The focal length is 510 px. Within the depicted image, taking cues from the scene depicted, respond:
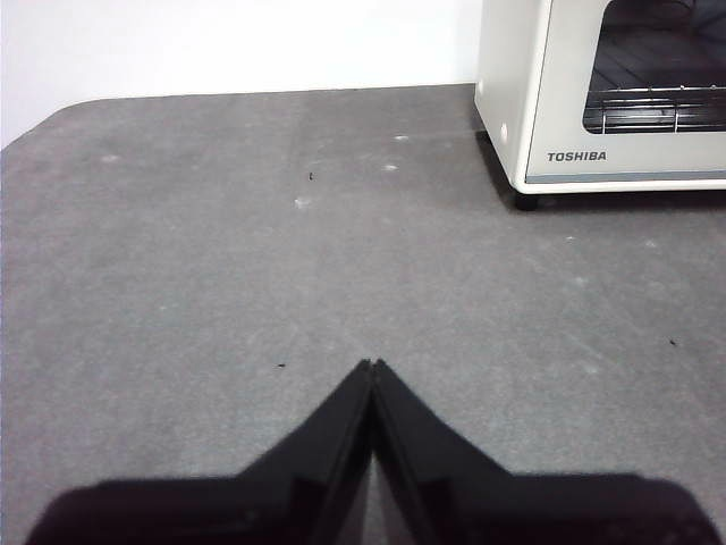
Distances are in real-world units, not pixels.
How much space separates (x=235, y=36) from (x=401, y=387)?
655mm

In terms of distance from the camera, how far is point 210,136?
22.24 inches

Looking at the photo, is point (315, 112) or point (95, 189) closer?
point (95, 189)

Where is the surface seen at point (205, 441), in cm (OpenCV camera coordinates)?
(-7.8, 7.9, 24.3)

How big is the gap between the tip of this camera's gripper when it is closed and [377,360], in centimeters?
16.0

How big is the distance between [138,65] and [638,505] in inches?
29.70

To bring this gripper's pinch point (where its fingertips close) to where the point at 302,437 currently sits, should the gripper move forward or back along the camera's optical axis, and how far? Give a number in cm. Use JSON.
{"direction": "back", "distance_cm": 3.3}

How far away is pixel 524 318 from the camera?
12.08 inches

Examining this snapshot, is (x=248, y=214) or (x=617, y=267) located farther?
(x=248, y=214)

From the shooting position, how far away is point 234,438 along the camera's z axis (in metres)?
0.243

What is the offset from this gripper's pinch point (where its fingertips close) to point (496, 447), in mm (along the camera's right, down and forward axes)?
(56, 50, 113)

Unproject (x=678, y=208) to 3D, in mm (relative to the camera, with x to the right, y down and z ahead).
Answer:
(241, -51, 407)

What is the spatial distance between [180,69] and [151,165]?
23.3 centimetres

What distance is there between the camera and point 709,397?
0.838ft

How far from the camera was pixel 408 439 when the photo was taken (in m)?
0.089

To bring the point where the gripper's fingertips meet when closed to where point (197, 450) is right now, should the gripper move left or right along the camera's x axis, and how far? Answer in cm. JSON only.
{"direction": "left", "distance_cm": 8.1}

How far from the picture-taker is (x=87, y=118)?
0.626 meters

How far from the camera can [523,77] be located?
0.351 meters

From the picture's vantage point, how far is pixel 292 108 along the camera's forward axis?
633 millimetres

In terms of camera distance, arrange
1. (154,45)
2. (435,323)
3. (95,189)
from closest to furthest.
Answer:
(435,323), (95,189), (154,45)

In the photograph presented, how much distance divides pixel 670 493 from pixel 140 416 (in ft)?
0.831

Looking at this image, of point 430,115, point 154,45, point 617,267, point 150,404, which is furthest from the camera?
point 154,45

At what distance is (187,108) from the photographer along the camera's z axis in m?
0.646

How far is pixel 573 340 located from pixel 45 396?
28.4 centimetres

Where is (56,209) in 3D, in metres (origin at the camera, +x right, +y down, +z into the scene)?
(-0.266, -0.054, 0.437)

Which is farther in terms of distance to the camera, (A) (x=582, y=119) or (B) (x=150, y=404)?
(A) (x=582, y=119)

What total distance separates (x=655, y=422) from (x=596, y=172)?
196mm
